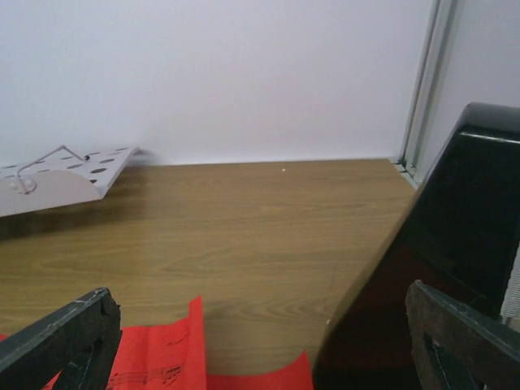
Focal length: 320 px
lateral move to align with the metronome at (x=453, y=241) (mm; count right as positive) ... 75
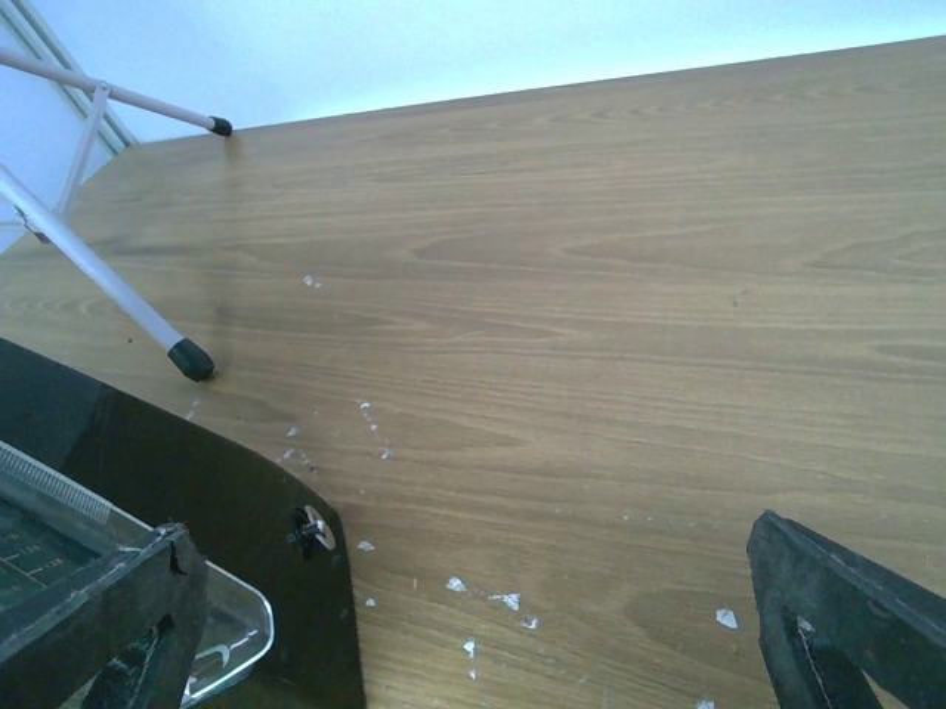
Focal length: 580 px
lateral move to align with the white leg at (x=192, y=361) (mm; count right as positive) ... -182
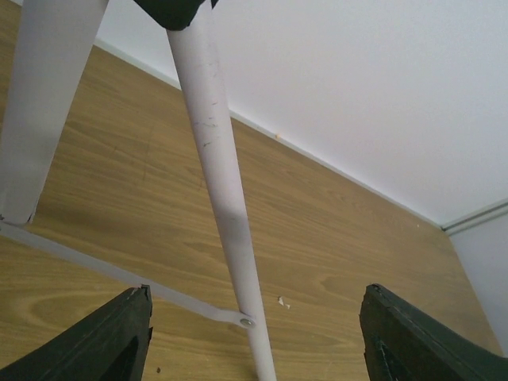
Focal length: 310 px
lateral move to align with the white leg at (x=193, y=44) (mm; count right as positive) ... -16
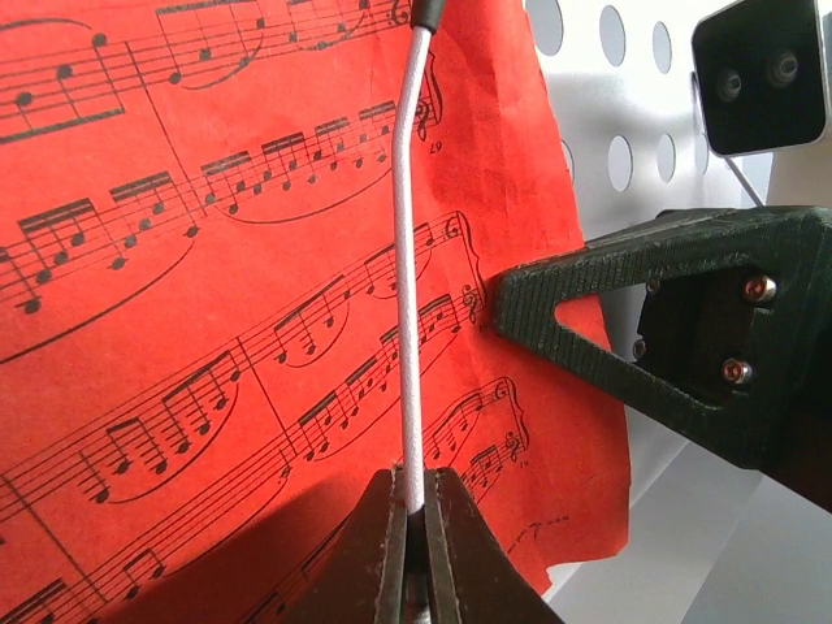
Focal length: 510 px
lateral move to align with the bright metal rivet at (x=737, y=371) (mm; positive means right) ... 78
